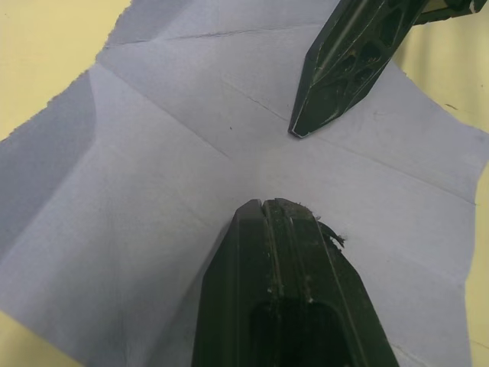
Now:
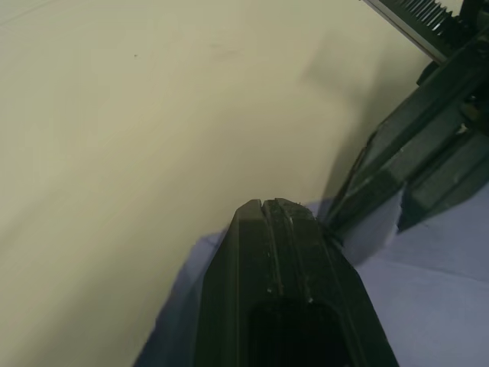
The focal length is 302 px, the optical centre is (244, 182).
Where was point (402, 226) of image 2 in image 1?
moved
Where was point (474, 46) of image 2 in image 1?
out of view
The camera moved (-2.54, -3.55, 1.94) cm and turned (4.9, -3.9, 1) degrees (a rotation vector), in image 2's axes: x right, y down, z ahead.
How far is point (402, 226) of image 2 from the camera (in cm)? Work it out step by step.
Match in image 1: it moved, so can't triangulate
Depth by eye ≈ 7.8 cm
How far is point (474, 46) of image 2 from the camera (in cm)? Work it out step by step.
Match in image 1: out of view, so can't triangulate
Depth by eye ≈ 8.6 cm
